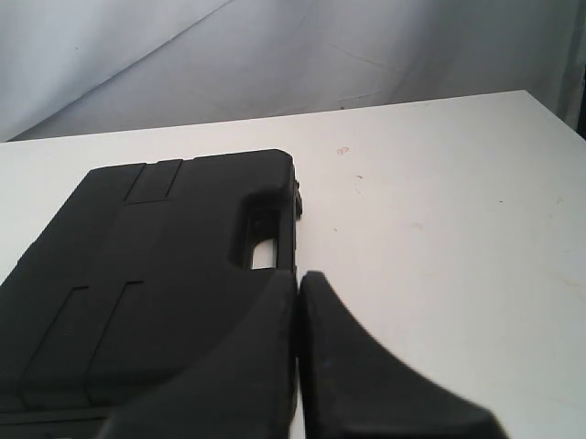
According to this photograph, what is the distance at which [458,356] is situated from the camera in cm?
31.0

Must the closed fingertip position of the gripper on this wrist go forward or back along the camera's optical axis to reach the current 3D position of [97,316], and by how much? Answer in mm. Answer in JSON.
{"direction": "forward", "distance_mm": 172}

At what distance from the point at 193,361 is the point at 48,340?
0.10m

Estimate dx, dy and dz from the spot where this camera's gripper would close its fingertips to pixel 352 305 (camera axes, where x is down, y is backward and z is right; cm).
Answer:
(4.9, -23.7, 4.7)

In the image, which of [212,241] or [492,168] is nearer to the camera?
[212,241]

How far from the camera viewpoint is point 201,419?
5.2 centimetres

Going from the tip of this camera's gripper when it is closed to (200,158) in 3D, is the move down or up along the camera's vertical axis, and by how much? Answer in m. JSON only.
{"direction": "up", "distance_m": 0.078}

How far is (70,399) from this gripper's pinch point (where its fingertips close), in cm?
20.3

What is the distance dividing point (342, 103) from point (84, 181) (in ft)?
2.04

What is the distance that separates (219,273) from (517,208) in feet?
0.98

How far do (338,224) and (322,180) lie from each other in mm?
87

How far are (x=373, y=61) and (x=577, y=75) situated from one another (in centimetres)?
40.3

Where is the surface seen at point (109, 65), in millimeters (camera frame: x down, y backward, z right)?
(-276, -921, -369)

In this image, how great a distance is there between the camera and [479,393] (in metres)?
0.29

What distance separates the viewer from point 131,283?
316mm

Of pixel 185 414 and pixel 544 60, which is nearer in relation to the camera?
pixel 185 414

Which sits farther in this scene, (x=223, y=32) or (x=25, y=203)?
(x=223, y=32)

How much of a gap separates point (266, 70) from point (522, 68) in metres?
0.52

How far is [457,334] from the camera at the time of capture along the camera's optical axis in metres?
0.32

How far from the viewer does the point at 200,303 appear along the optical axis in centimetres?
29.1

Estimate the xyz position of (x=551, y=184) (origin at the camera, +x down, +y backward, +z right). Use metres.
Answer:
(-0.018, -0.464, 0.264)

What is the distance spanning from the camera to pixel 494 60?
2.986 feet

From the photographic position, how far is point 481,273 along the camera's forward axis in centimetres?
37.2

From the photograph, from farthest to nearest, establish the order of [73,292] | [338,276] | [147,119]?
[147,119] > [338,276] > [73,292]

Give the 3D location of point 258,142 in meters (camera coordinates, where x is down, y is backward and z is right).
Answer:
(-0.082, -0.620, -0.046)

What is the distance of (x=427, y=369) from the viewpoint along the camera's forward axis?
0.997ft

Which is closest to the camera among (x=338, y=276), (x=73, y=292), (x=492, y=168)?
(x=73, y=292)
